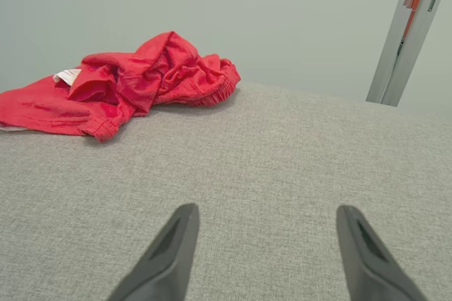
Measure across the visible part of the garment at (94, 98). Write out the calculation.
Real span ≈ 22.8 cm
Edges: (2, 129), (219, 57)
Apparent span = √((219 - 2)² + (129 - 57)²) = 229 px
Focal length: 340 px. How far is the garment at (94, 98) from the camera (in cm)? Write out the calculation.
Depth = focal length × real span / apparent span = 340 × 22.8 / 229 = 33.9 cm
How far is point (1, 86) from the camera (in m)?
0.85
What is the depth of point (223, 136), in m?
0.33
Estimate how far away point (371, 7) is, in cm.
67.7
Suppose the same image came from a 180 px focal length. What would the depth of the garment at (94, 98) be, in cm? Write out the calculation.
Depth = focal length × real span / apparent span = 180 × 22.8 / 229 = 17.9 cm
